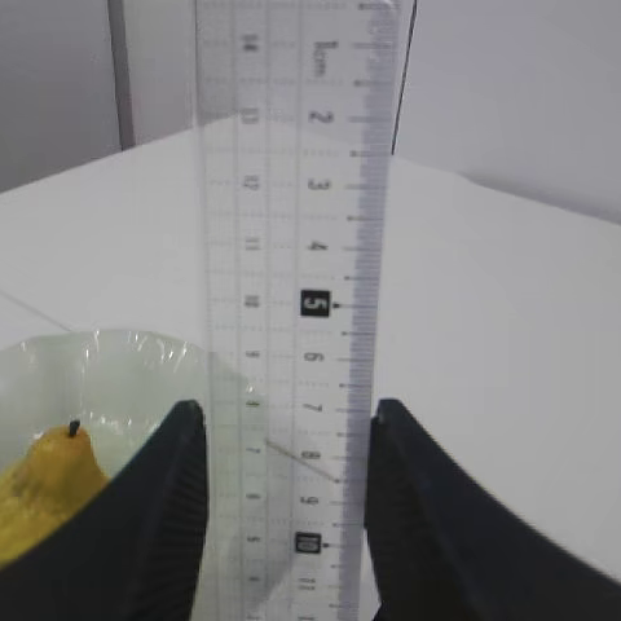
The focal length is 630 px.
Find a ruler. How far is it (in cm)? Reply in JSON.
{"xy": [296, 74], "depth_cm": 10.0}
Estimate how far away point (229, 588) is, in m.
0.139
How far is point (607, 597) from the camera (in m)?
0.062
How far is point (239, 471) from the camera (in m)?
0.126
